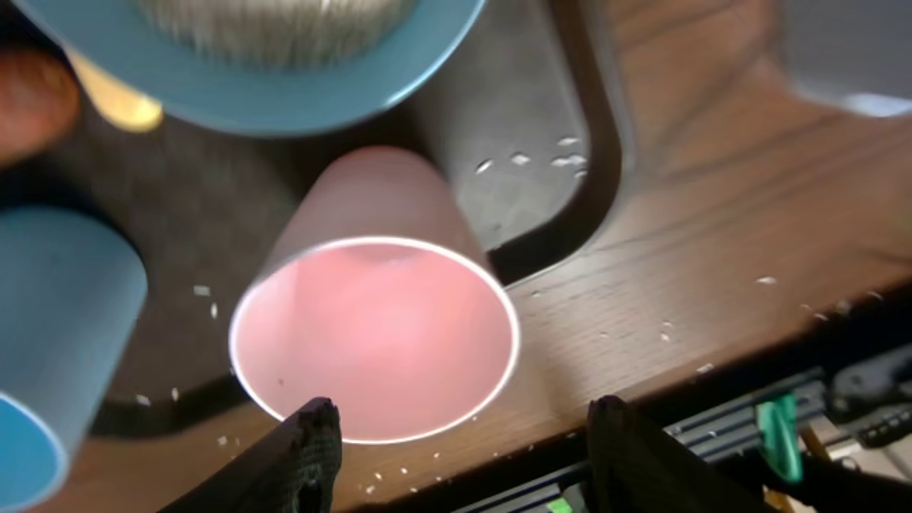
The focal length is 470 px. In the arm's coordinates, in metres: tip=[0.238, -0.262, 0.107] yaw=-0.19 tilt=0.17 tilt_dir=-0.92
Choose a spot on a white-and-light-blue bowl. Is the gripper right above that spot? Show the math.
White-and-light-blue bowl: pixel (230, 97)
Where the gripper would land: (422, 190)
Offset right in the picture: about -0.053 m
Offset up in the picture: about 0.048 m
Picture right, in the arm's axes = (cos(yaw), sin(yaw)) = (cos(-0.19), sin(-0.19)) = (0.982, -0.189)
Picture up, in the arm's axes = (-sin(yaw), cos(yaw)) = (0.189, 0.982)
Move = offset right * picture right + offset up * picture up = -0.053 * (0.982, -0.189) + 0.048 * (0.189, 0.982) = (-0.043, 0.057) m
New position = tip + move = (0.238, -0.262) + (-0.043, 0.057) = (0.195, -0.205) m
Length of the move = sqrt((-0.043)^2 + 0.057^2) = 0.071 m
Lined up (within 0.02 m)? 0.071 >= 0.02, so no
